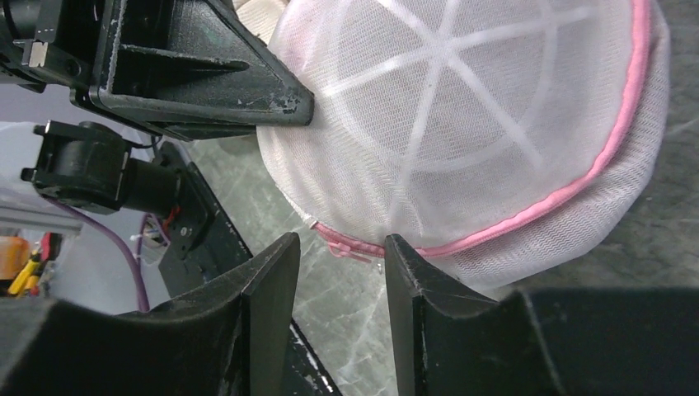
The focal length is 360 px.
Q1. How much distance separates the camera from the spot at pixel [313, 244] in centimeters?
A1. about 31.4 centimetres

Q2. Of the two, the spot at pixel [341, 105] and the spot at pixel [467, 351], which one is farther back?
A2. the spot at pixel [341, 105]

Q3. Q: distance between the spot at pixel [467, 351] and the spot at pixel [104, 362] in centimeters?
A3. about 4.4 centimetres

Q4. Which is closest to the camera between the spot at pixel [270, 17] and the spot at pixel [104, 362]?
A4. the spot at pixel [104, 362]

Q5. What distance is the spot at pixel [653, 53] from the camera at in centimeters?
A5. about 13.3 centimetres

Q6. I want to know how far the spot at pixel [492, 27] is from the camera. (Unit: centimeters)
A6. about 13.0 centimetres

